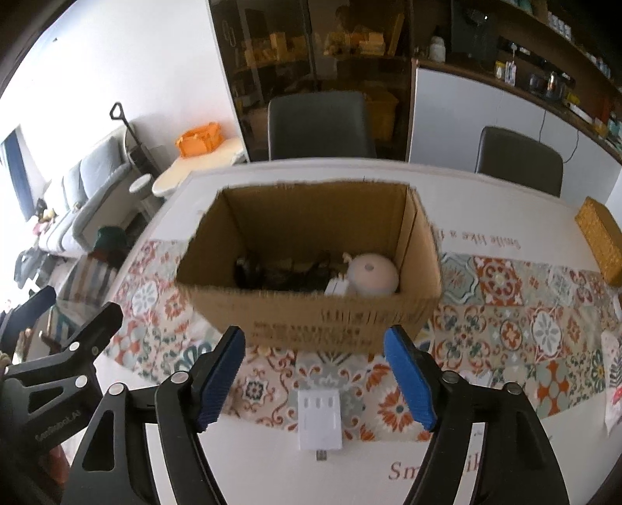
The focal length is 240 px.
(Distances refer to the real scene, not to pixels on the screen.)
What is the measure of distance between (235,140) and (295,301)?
1.549 metres

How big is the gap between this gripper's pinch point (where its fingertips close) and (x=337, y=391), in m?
0.159

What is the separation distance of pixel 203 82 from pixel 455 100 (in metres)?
1.460

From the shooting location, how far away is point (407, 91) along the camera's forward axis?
2.625 ft

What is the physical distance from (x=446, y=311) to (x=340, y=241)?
185 millimetres

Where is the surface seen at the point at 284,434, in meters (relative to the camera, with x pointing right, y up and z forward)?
(-0.036, -0.198, 0.234)

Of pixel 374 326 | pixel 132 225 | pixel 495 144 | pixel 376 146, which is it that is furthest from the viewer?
pixel 132 225

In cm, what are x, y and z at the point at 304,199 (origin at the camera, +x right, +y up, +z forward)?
(-1.2, 8.0, 27.4)

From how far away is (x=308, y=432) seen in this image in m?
0.221

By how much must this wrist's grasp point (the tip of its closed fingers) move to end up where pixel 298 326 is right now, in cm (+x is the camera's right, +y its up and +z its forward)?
(-1.6, -1.8, 8.7)

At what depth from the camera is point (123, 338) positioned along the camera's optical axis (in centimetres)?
32.5

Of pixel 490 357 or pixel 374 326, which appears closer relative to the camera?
pixel 374 326

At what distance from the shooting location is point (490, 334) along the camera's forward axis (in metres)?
0.269

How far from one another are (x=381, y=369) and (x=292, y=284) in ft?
0.543

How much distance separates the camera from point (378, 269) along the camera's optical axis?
0.996 ft

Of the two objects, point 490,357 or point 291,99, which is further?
point 291,99

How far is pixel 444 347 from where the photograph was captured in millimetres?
273

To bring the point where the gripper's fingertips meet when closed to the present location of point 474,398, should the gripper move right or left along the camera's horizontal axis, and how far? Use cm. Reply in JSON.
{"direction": "right", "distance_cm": 5.7}

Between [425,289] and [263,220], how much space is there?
8.45 inches

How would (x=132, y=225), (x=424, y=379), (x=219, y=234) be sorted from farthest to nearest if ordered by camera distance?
(x=132, y=225) → (x=219, y=234) → (x=424, y=379)

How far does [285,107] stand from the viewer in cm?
73.8

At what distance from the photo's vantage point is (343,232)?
30.9 centimetres

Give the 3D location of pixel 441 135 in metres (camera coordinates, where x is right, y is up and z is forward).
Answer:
(0.537, 0.556, 0.796)

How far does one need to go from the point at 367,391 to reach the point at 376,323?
0.119 meters

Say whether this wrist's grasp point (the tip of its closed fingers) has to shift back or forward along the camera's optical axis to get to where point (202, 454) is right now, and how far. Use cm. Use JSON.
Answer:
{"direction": "back", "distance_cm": 8.3}

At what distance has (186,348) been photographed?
0.311m

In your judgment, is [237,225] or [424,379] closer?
[424,379]
